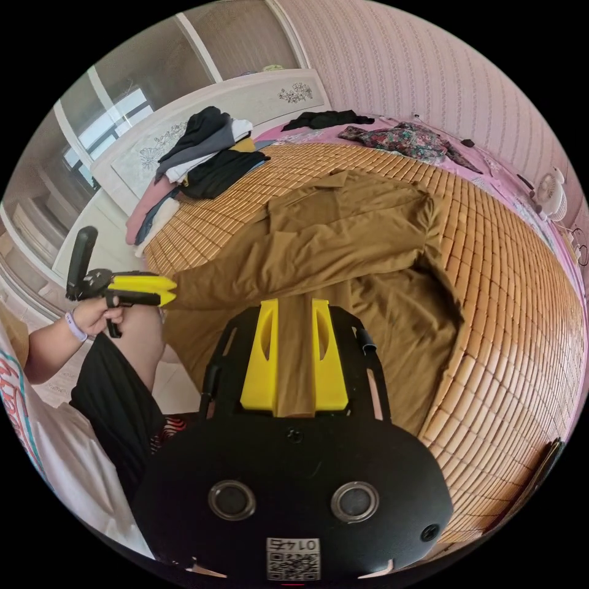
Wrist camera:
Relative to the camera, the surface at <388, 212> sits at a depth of 319 mm.
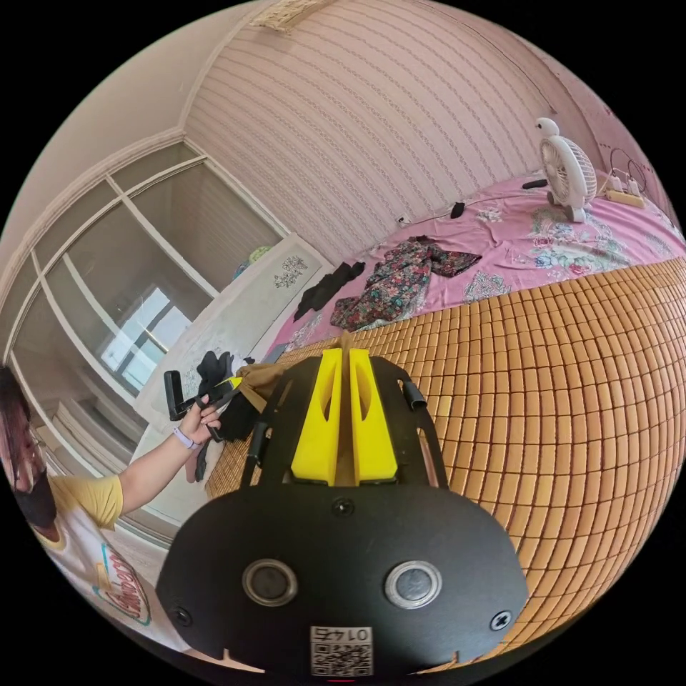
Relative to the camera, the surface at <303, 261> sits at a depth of 1750 mm.
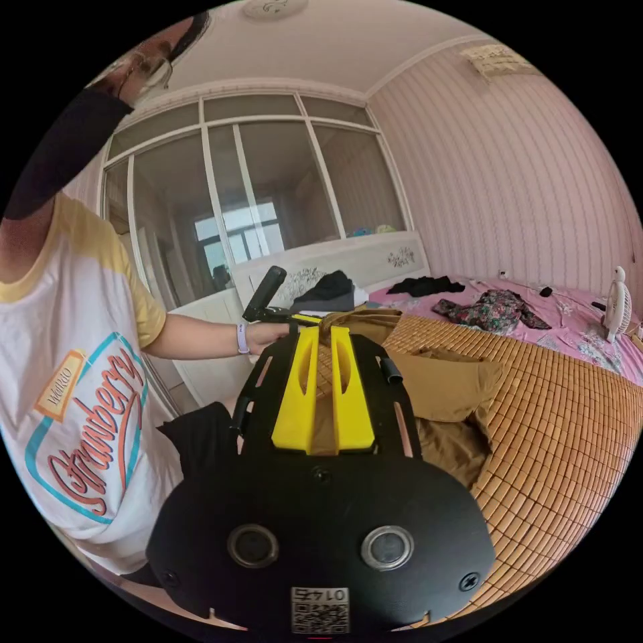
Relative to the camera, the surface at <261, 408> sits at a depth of 68 mm.
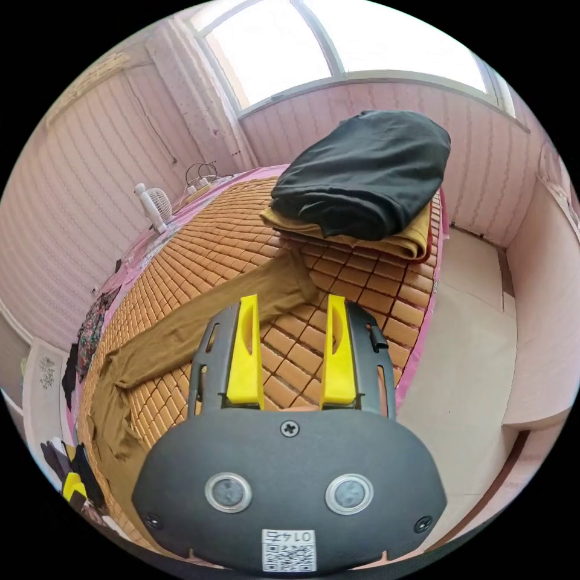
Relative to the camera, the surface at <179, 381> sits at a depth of 233 mm.
